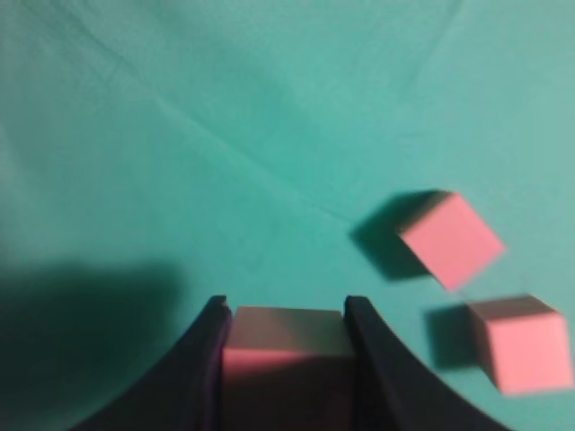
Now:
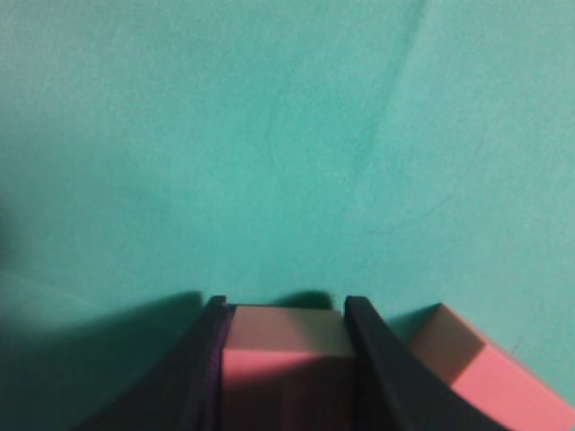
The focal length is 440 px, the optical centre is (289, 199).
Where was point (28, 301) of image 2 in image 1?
[185, 134]
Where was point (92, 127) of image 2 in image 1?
[247, 37]
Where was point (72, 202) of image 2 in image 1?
[225, 80]
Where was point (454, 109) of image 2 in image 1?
[467, 67]
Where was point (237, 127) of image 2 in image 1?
[332, 53]
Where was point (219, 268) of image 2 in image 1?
[302, 137]
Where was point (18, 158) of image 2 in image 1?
[200, 47]
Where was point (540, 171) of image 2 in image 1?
[513, 115]
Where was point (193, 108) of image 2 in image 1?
[309, 36]
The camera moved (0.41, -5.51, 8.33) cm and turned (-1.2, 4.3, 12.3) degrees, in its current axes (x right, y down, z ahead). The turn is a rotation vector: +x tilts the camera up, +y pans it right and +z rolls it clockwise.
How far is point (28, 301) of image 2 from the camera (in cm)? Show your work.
Match in image 1: (185, 134)
Lens distortion: small
Without the rotation = (185, 134) rotated by (1.2, -4.3, -12.3) degrees = (136, 151)
Disparity in y = 151 − 301 = -150 px
Pixels from centre = 151 − 199 = -48 px
Depth = (focal length × move down − pixels from centre × move ahead) / disparity = (440 × (-5.51) − (-48) × 8.33) / (-150) = (-2424.4 − (-399.84)) / (-150) = -2024.56 / (-150) = 13.5 cm
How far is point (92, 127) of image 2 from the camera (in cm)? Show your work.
Match in image 1: (247, 37)
Lens distortion: small
Without the rotation = (247, 37) rotated by (1.2, -4.3, -12.3) degrees = (178, 41)
Disparity in x = 178 − 92 = 86 px
Pixels from centre = 178 − 289 = -111 px
Depth = (focal length × move right − pixels from centre × move ahead) / disparity = (440 × 0.41 − (-111) × 8.33) / 86 = (180.4 − (-924.63)) / 86 = 1105.03 / 86 = 12.8 cm
